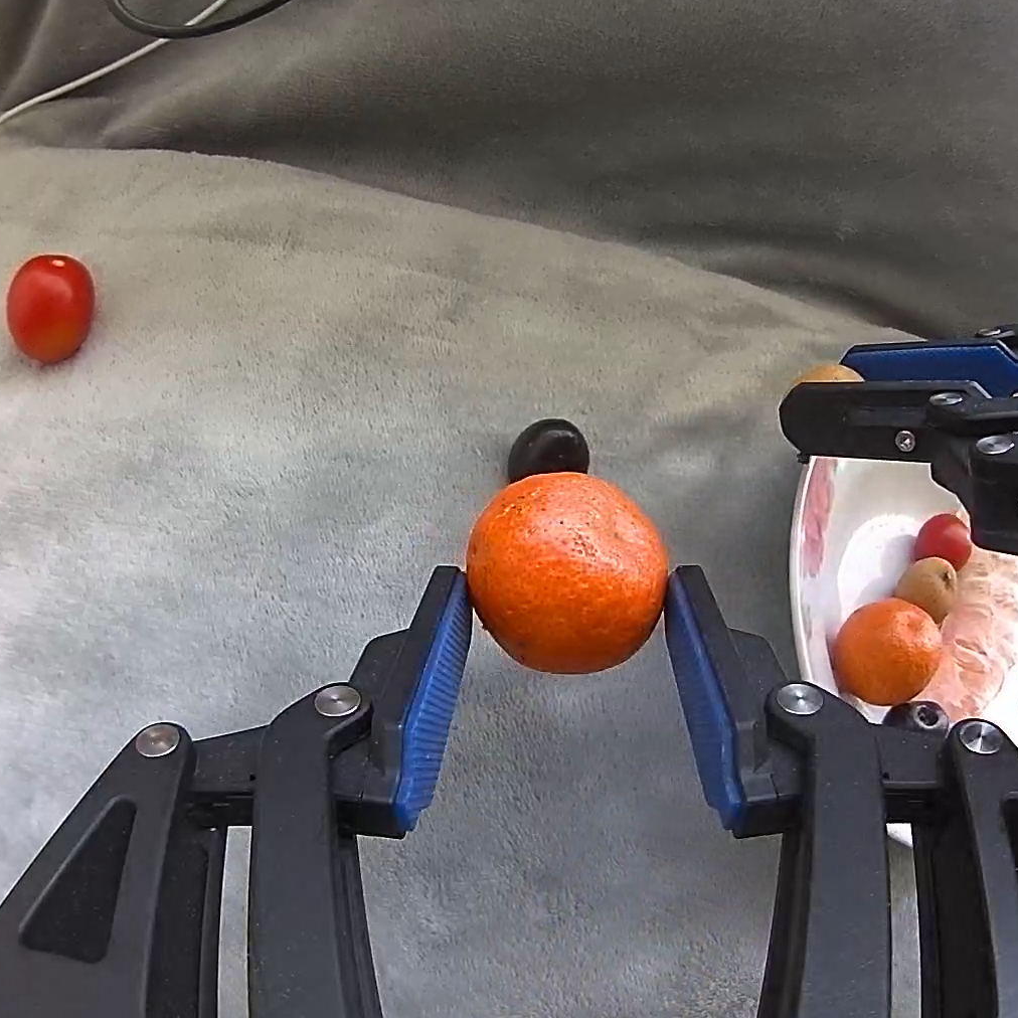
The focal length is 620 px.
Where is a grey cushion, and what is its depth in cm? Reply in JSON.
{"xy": [280, 480], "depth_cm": 15.7}
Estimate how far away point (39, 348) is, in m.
0.133
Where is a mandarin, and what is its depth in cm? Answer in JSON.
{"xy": [566, 572], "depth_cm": 10.4}
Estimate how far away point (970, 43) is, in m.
0.162
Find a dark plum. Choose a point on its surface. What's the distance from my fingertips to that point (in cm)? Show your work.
Where the fingertips would meet: pixel (567, 582), depth ≈ 13.1 cm
Dark plum: pixel (548, 447), depth ≈ 17.2 cm
Ahead = object depth - fingertip depth = 17.2 - 13.1 = 4.1 cm
Right of the fingertips ≈ -0.5 cm
Down from the fingertips ≈ -2.8 cm
Straight-line distance = √(ahead² + right² + down²) = √(4.1² + (-0.5)² + (-2.8)²) = 5.0 cm
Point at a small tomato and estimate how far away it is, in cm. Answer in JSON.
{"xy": [944, 542], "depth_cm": 20.9}
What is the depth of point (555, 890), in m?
0.132
